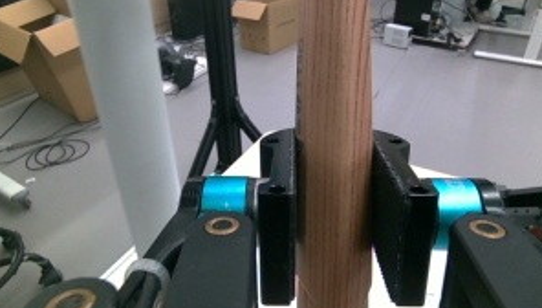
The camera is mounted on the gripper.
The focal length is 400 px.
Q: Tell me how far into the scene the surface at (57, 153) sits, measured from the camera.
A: 189.6 centimeters
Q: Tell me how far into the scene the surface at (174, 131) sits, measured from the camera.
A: 206.2 centimeters
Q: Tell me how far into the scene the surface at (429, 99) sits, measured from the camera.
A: 238.9 centimeters
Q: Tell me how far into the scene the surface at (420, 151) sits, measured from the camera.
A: 192.6 centimeters
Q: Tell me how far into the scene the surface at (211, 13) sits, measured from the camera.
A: 130.3 centimeters
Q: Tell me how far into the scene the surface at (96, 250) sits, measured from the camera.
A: 140.1 centimeters
